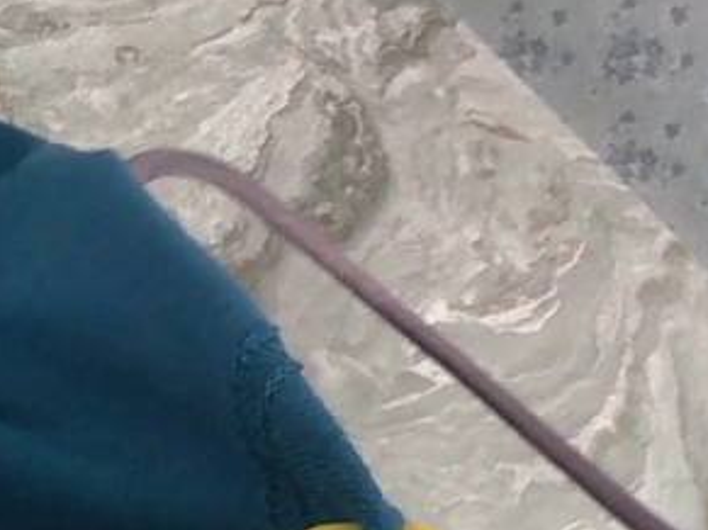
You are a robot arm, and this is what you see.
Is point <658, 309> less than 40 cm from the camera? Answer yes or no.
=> No
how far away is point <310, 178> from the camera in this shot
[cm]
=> Depth: 51.9 cm.
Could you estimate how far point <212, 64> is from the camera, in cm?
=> About 52.5 cm.
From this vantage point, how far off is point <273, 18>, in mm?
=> Roughly 564 mm from the viewpoint.
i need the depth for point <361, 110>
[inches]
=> Looks like 22.2 in.
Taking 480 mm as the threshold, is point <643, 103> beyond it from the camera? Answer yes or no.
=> Yes
